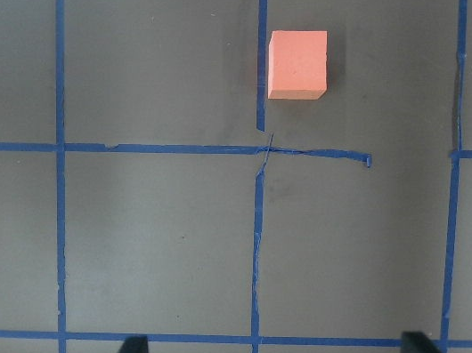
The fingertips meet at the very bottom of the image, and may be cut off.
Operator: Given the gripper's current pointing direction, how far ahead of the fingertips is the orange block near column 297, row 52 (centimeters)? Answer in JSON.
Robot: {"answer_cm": 28.8}
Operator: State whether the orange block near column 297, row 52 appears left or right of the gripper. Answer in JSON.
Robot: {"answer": "right"}
